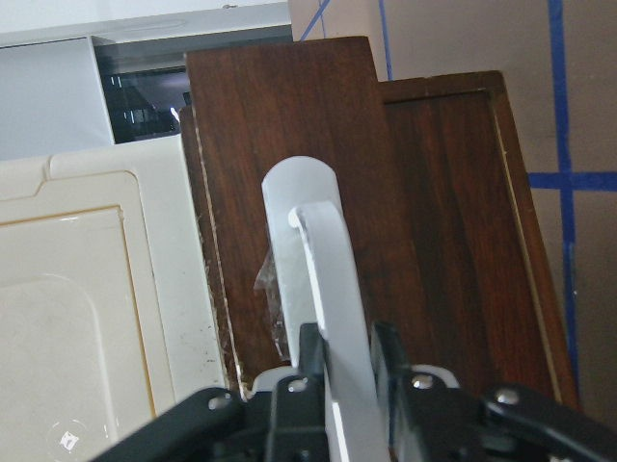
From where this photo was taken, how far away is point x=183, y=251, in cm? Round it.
26 cm

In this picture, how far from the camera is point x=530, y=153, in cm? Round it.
28 cm

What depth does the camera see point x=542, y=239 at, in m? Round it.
0.28 m

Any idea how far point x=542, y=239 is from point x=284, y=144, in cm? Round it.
18 cm

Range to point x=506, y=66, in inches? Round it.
11 in

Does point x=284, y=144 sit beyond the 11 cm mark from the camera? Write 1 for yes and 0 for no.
1

